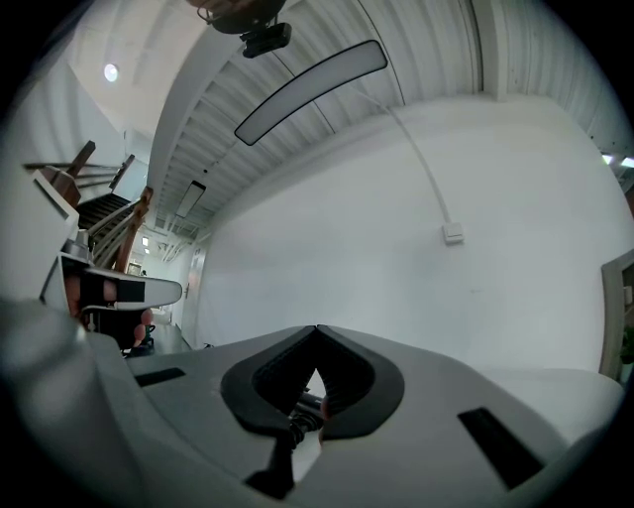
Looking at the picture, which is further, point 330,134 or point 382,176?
point 330,134

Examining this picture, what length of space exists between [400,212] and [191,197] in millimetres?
2447

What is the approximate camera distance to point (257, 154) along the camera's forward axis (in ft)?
4.893

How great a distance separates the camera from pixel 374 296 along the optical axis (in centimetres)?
67.8

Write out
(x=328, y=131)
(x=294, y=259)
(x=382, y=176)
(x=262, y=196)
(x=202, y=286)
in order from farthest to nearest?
(x=202, y=286)
(x=262, y=196)
(x=328, y=131)
(x=294, y=259)
(x=382, y=176)

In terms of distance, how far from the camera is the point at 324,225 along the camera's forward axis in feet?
3.200

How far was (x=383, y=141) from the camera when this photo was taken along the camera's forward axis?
2.951 feet

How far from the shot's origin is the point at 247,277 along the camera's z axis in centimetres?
129.9

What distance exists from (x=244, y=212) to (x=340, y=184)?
4.311 feet

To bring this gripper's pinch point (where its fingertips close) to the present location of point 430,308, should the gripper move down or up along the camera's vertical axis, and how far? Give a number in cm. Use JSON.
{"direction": "down", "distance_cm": 18.4}

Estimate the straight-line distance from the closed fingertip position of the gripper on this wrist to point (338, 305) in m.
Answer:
0.709

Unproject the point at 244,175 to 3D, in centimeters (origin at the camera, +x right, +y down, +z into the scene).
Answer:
(-99.3, -105.5, 178.9)

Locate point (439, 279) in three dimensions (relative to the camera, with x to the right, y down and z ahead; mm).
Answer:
(530, 116, 539)

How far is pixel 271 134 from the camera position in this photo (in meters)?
1.267

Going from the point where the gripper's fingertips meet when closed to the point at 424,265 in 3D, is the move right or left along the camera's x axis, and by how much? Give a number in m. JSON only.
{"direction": "right", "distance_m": 0.493}

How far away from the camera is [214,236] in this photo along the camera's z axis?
7.111 ft

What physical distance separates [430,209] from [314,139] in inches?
52.30

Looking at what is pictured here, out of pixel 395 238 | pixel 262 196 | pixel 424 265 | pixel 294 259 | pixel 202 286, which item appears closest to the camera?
pixel 424 265

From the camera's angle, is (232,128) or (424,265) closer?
(424,265)

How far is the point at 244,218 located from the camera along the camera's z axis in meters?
1.700

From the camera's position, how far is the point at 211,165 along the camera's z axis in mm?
1562

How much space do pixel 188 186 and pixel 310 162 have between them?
6.892 feet

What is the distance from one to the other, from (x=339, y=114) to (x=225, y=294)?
2.125 metres

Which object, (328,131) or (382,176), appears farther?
(328,131)

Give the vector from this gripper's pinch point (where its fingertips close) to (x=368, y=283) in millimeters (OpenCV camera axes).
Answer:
(260, 100, 609)

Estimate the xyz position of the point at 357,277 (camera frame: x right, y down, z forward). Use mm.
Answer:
(208, 129, 757)

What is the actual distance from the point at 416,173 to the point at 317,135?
108.7cm
